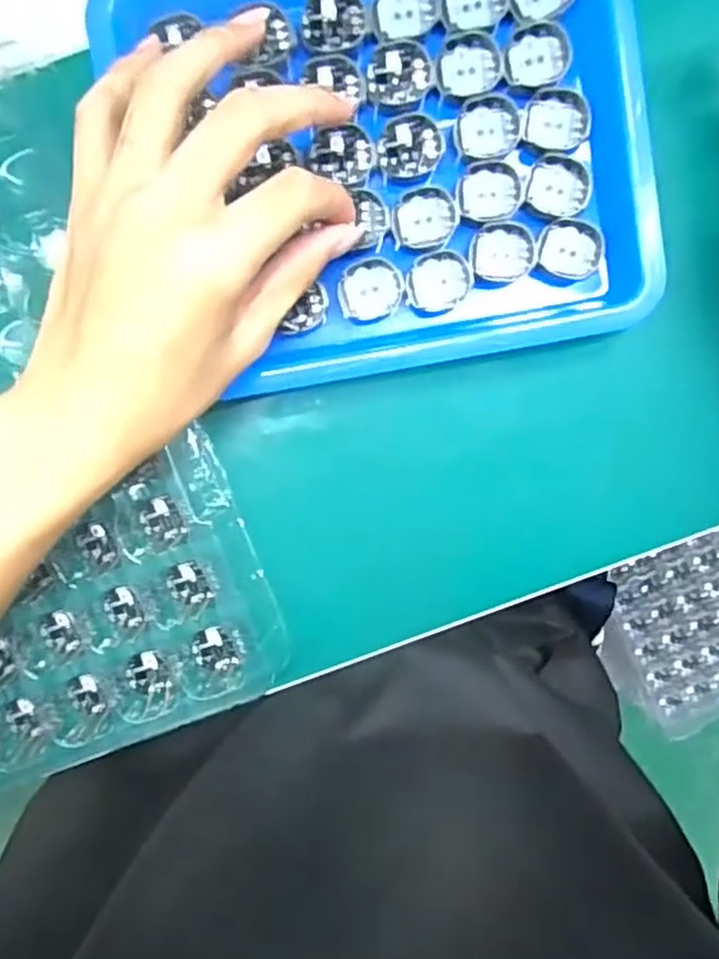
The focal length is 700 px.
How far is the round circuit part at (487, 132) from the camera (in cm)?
30.3
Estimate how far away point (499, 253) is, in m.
0.309
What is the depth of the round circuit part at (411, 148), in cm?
30.1
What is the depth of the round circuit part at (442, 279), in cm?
31.2
